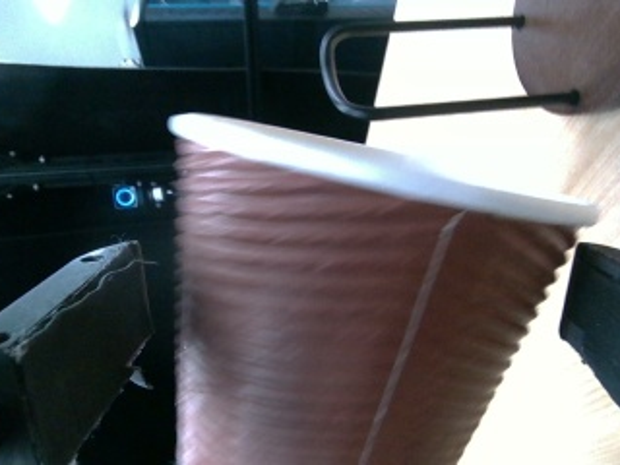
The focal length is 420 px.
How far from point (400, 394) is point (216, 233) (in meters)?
0.035

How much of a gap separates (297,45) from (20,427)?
4.449 feet

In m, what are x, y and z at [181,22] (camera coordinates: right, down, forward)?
(-0.392, -0.641, 1.286)

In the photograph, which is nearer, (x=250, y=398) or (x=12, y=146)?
(x=250, y=398)

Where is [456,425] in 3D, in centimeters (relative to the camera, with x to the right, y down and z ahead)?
(2.8, 3.7, 8.1)

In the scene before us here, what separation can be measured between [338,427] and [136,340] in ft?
0.195

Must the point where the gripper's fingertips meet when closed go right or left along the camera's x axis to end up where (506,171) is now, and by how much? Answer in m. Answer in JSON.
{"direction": "right", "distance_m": 0.124}

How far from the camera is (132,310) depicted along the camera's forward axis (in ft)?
0.323

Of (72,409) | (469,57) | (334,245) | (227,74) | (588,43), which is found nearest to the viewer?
(334,245)

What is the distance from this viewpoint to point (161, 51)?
132.3 centimetres

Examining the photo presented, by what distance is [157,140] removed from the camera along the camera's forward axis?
1.387 meters

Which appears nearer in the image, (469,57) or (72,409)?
(72,409)

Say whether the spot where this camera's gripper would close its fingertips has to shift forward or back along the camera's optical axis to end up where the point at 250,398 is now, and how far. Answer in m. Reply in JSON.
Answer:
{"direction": "back", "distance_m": 0.048}

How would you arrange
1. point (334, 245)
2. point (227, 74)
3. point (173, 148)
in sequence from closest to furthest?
point (334, 245) → point (227, 74) → point (173, 148)

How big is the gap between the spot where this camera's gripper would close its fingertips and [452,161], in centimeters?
28.2

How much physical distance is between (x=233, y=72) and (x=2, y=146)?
79.8 cm

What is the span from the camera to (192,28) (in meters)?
1.291

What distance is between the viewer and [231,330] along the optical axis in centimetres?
6.3

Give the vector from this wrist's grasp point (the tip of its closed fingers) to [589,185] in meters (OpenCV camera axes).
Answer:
(0.133, -0.031, 0.101)

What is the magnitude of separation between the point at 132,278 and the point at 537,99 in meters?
0.197

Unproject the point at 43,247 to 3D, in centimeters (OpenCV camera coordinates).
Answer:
(-91.2, 5.0, 145.6)

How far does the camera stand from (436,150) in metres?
0.388

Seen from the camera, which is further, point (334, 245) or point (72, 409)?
point (72, 409)

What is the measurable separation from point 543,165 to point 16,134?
1558mm

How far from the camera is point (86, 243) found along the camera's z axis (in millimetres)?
1444

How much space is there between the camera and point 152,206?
138.9 centimetres

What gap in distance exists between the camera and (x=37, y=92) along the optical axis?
1.254 metres
